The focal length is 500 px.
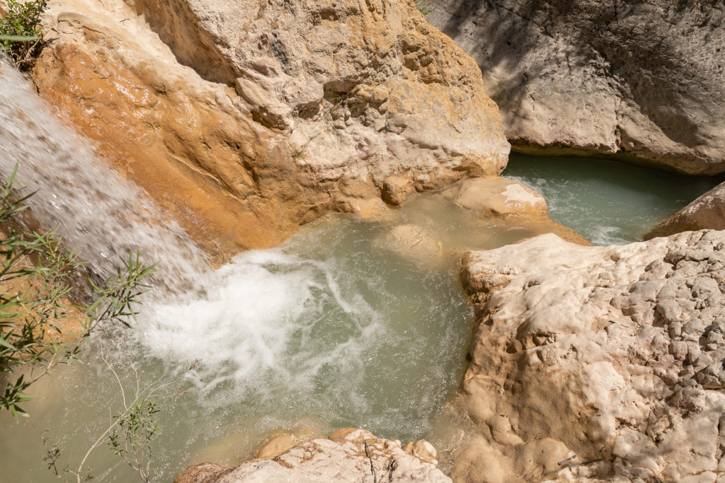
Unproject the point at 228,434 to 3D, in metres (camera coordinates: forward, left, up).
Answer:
(3.05, 0.83, -1.19)

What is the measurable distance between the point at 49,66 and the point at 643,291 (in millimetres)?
4415

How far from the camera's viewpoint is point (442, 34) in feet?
17.0

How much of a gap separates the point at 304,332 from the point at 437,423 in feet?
4.03

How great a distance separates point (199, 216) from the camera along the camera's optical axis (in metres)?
4.07

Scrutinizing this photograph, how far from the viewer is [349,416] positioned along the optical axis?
321 cm

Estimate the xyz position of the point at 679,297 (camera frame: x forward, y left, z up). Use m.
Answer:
(2.85, -1.82, -0.32)

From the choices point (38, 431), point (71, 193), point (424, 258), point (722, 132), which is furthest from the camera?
point (722, 132)

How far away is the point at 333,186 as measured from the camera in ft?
15.2

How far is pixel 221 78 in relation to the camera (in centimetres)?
410

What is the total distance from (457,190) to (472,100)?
1.11 m

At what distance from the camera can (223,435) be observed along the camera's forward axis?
10.0 ft

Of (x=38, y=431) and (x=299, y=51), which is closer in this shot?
(x=38, y=431)

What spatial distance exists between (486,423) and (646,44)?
5.23 metres

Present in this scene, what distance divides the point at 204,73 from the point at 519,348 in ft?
10.6

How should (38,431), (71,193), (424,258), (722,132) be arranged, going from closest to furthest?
(38,431) → (71,193) → (424,258) → (722,132)

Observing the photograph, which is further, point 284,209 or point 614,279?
point 284,209

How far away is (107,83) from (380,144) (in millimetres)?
2409

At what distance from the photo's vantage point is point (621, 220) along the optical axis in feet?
18.5

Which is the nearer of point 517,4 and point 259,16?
point 259,16

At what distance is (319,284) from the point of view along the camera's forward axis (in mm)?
4148

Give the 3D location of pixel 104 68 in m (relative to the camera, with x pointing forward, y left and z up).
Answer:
(3.81, 1.98, 1.33)

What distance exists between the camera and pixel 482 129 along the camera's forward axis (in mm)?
5473
